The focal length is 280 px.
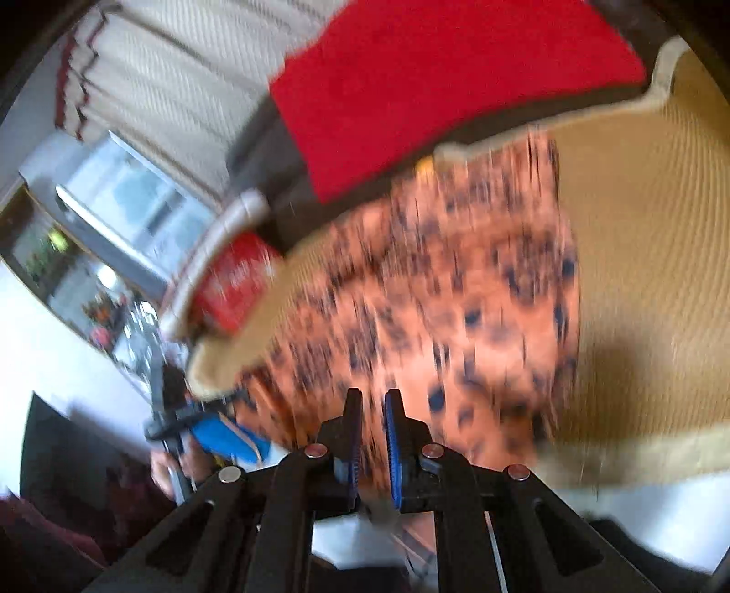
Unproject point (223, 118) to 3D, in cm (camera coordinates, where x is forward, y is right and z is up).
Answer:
(85.4, -62.8, 86.9)

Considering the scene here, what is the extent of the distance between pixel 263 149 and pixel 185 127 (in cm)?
63.8

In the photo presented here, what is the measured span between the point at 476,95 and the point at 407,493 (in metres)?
0.59

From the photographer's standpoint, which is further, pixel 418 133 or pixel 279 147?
pixel 279 147

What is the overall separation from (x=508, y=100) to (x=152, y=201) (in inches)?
62.02

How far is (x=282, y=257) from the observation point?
0.86m

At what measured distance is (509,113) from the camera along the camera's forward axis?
35.7cm

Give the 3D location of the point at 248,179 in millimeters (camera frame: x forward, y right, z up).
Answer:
(862, -438, 509)

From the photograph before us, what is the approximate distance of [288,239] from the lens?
83.3 centimetres

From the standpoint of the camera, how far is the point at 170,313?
0.58 m

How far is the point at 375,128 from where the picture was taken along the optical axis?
20.51 inches

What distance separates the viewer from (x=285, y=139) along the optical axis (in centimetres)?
68.5

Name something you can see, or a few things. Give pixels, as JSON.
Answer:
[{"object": "pale curtain", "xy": [182, 77]}]

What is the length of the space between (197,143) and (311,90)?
841 millimetres

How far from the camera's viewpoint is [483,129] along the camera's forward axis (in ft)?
1.32

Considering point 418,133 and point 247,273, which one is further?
point 247,273

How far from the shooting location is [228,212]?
0.71 meters

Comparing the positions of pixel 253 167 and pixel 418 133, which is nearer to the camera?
pixel 418 133
